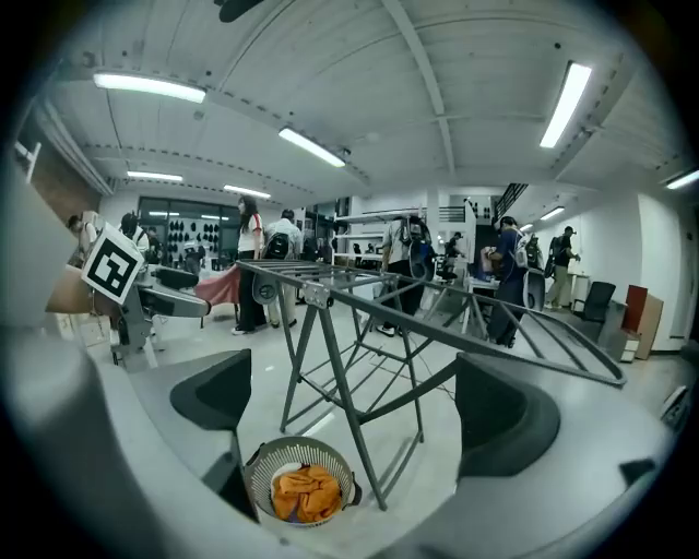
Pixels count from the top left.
Who is nearer to the camera, pixel column 379, row 216 or pixel column 251, row 400?

pixel column 251, row 400

Camera distance of pixel column 238, row 147? In meters, please. Number only.

2.11

What's the distance from my viewpoint to pixel column 427, row 248? In meters, please. Number only.

1.68

Estimate the true distance between pixel column 427, row 248 and pixel column 379, row 216. In meters, please. Number only.

1.84

At what distance from the camera does pixel column 239, row 155 appear? In meters, please. Number only.

2.35

